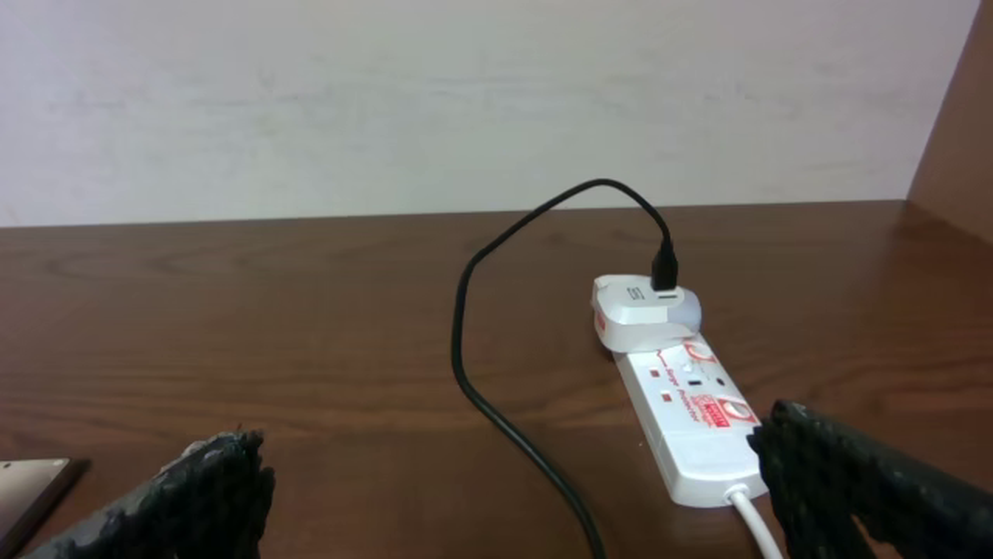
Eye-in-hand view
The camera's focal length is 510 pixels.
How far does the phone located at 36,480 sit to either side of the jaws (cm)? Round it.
25 to the left
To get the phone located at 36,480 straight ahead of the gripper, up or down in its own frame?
down
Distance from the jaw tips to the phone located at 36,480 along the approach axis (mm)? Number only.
132
